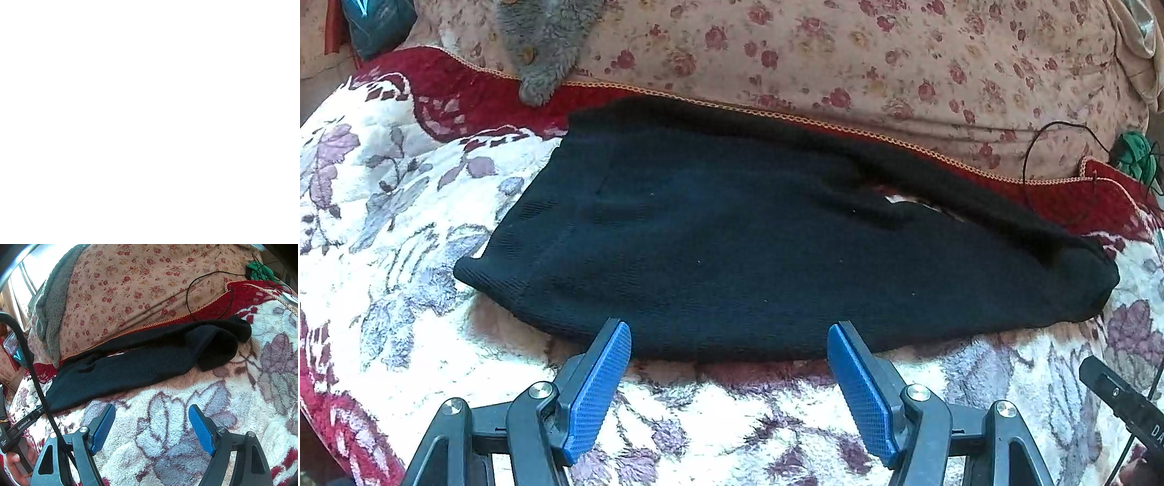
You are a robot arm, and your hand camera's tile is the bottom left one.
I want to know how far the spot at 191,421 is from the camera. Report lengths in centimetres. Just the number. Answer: 10.4
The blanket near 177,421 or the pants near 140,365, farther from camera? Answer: pants
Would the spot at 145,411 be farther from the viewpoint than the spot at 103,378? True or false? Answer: false
